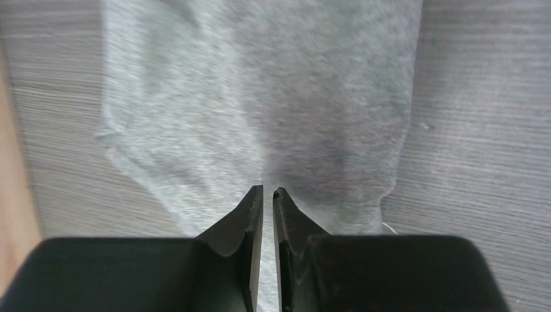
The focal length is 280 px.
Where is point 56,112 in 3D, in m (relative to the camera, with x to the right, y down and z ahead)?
(-0.155, -0.034, 0.200)

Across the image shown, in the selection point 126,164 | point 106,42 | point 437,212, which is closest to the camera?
point 437,212

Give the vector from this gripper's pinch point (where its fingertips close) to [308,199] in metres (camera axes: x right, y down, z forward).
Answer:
(0.024, 0.005, 0.011)

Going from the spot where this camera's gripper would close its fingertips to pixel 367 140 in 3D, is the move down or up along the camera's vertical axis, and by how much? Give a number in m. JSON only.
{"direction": "up", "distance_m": 0.028}

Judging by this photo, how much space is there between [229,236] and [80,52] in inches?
6.75

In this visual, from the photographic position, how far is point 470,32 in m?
0.114

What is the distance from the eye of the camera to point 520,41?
0.363 ft

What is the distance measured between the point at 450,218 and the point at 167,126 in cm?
16.6

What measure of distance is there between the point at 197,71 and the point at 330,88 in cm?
7.4

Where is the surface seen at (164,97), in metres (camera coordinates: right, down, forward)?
(-0.064, -0.037, 0.168)

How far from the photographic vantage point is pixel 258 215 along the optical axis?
0.384ft

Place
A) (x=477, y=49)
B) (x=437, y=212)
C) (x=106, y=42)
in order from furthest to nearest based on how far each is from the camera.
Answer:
(x=106, y=42)
(x=437, y=212)
(x=477, y=49)

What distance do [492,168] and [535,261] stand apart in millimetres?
53

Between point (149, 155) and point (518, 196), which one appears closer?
point (518, 196)

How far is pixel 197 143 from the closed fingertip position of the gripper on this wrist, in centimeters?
5.5

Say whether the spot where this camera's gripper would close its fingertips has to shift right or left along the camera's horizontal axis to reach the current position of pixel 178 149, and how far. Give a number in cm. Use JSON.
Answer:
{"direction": "left", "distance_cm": 5.6}

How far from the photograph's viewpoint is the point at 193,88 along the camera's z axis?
160 millimetres

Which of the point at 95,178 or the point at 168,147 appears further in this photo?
the point at 95,178

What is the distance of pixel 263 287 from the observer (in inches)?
7.48

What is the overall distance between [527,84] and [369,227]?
0.310ft

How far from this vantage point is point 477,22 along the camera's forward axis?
113mm

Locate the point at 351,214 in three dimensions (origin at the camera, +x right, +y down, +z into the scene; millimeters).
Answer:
(44, 30, 155)

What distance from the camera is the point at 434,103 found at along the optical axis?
12.7 cm

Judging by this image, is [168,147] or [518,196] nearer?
[518,196]

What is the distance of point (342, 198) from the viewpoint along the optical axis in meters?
0.154

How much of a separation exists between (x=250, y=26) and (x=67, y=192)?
0.200 m

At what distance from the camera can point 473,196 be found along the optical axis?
0.440 feet
